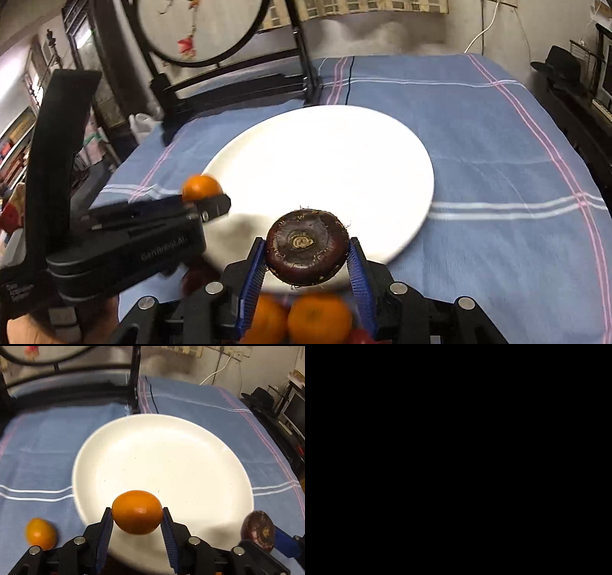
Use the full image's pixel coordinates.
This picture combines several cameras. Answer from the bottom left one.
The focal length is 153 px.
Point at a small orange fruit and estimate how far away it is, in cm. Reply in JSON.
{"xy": [137, 511], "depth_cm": 9.9}
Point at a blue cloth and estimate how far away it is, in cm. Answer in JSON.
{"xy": [26, 465], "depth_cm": 21.2}
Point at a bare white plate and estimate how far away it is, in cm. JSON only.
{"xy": [163, 465], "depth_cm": 23.3}
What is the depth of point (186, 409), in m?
0.364
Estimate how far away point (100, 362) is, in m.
0.758
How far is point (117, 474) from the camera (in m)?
0.212
